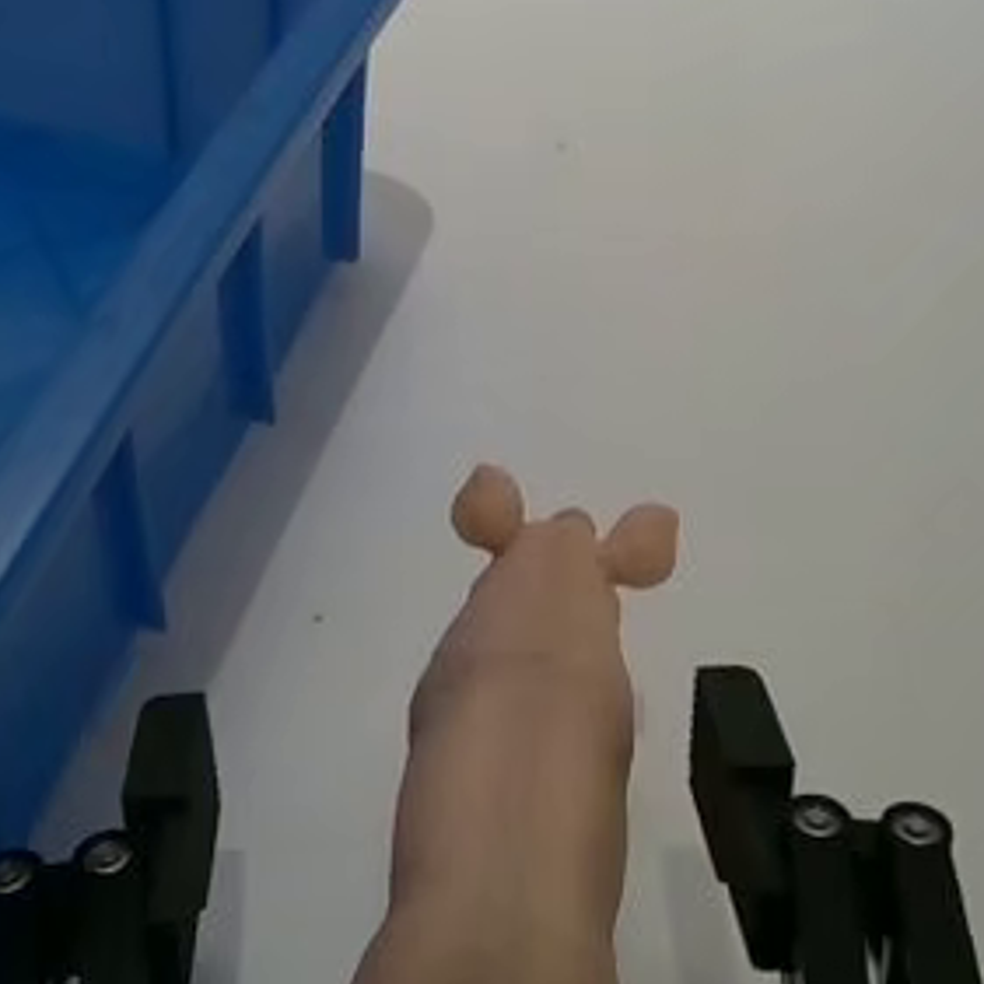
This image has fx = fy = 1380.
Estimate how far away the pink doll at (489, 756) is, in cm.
16.9
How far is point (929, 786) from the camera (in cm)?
21.6
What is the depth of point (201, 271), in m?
0.18
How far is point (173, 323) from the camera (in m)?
0.18
